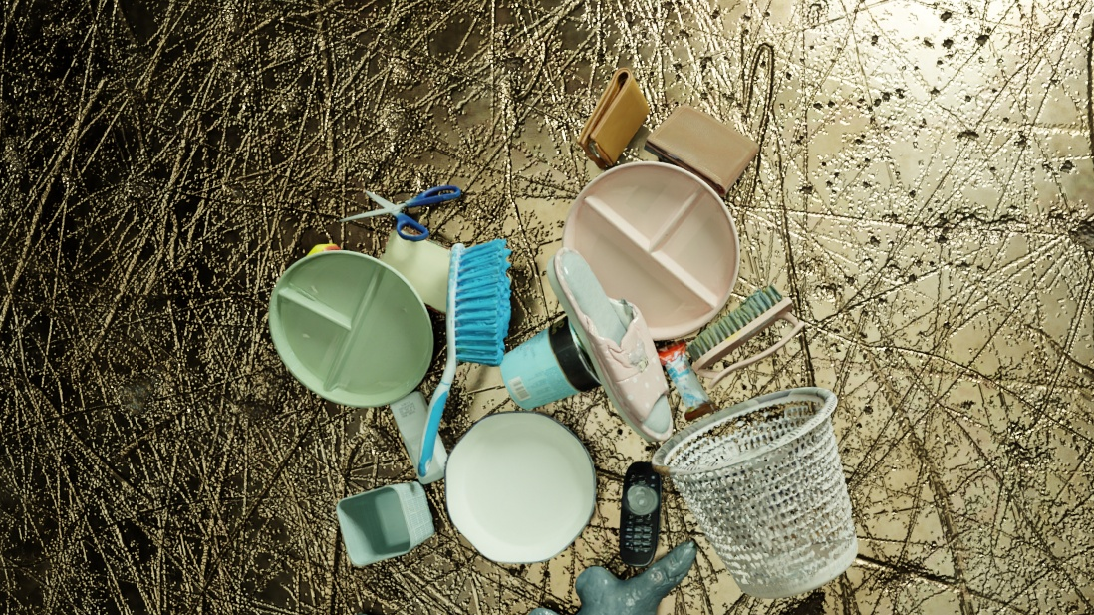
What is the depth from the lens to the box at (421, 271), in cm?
122.9
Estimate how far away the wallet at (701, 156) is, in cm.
115.2
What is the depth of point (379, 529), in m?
1.176
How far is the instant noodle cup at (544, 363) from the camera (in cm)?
118.7
